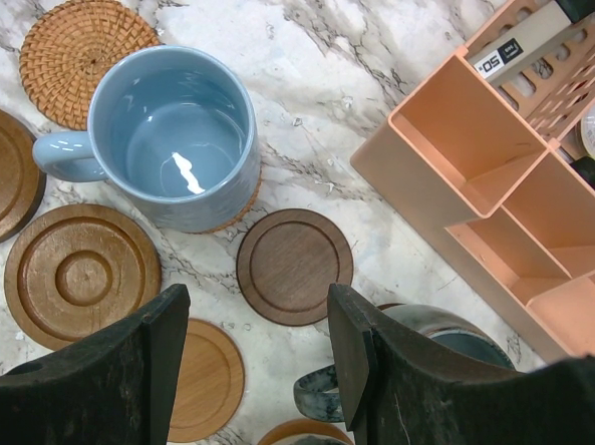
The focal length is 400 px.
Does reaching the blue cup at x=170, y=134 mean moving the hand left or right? Easy: left.
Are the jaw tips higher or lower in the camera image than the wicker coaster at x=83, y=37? In the camera image, the jaw tips appear lower than the wicker coaster at x=83, y=37.
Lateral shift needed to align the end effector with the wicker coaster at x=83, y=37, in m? For the wicker coaster at x=83, y=37: 0.14 m to the left.
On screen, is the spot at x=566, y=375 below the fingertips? Yes.
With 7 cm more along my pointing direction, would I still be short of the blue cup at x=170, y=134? Yes.
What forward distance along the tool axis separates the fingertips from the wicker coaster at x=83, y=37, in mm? The wicker coaster at x=83, y=37: 236 mm.
